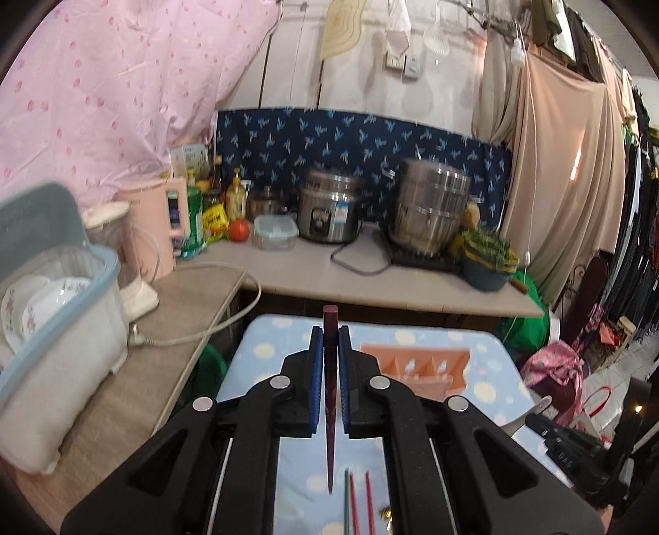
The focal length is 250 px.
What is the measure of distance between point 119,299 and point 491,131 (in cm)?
151.7

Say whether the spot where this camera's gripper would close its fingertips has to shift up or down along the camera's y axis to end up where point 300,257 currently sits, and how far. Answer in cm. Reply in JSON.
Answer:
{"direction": "up", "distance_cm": 6.8}

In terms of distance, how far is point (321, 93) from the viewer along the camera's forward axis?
3.312 feet

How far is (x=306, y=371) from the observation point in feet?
0.280

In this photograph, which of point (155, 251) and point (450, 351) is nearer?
point (450, 351)

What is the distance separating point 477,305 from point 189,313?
80.6cm

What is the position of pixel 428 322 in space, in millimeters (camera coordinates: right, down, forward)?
(352, 199, 849)

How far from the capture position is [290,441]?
1.093ft

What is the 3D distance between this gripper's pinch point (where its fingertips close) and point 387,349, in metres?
0.265

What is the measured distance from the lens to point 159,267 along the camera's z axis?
548 mm

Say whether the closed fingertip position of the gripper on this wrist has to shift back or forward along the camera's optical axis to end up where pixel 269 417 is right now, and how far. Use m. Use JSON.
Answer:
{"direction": "back", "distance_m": 0.072}

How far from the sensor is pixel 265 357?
496mm

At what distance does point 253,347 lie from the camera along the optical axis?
51.3 centimetres

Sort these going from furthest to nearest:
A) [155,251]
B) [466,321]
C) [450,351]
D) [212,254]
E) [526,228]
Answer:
[526,228]
[466,321]
[212,254]
[155,251]
[450,351]

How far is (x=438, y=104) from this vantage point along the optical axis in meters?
1.004

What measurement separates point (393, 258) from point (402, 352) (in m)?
0.539

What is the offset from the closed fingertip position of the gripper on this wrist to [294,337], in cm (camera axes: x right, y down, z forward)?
(-8.1, 12.7, 43.2)

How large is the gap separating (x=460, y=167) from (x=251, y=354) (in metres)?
1.177

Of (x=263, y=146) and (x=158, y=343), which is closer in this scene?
(x=158, y=343)

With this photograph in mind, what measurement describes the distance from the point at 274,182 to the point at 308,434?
1.207 metres

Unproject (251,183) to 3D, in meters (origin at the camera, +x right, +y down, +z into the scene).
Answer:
(-0.389, -0.412, 1.163)

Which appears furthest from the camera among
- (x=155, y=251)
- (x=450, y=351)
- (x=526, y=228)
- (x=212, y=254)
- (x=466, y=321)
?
(x=526, y=228)

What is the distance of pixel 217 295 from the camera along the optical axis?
21.47 inches

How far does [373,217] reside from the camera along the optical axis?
4.023ft

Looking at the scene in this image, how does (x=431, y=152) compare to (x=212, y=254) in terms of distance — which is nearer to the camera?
(x=212, y=254)

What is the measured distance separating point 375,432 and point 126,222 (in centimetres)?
59.4

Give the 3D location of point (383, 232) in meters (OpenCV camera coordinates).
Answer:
(0.226, -0.148, 1.059)
